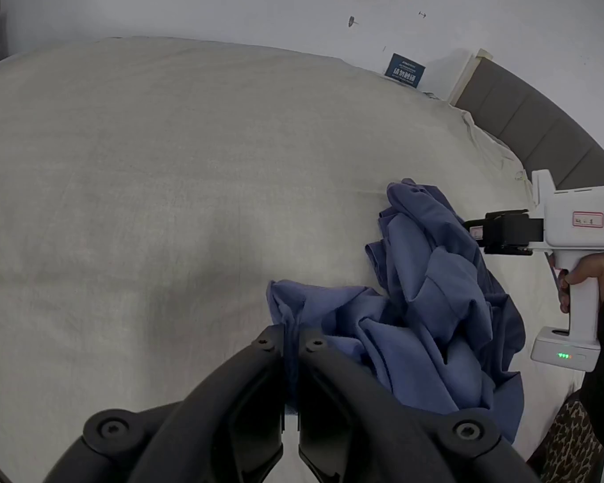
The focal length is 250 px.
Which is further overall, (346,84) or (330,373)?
(346,84)

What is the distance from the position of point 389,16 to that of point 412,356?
1.097 meters

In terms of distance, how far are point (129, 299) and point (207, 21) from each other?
0.969 meters

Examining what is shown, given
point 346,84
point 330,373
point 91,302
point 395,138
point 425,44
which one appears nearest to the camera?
point 330,373

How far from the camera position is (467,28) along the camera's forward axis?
660mm

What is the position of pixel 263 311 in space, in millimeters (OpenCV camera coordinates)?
(-30, 56, 195)

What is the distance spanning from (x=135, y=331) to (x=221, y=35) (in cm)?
98.3

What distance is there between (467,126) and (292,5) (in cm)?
76.2

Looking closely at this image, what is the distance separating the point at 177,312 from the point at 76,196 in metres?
0.169

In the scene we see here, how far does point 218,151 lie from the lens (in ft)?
0.913

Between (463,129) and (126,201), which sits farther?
(463,129)

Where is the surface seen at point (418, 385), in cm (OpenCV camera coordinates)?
(8.1, 10.2, 14.5)

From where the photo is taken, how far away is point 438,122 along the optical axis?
621mm

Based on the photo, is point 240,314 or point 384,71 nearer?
point 240,314

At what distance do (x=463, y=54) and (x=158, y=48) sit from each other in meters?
1.234

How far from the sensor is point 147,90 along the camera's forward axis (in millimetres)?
319

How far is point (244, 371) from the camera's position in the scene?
7.5cm

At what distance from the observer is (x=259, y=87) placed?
1.364ft

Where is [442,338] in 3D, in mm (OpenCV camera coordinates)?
(112, 79, 172)

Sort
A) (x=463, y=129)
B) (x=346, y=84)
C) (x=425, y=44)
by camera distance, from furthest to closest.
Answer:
(x=425, y=44), (x=463, y=129), (x=346, y=84)

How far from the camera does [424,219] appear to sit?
230 mm

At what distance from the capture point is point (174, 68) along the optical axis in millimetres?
399

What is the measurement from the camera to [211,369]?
0.519 feet
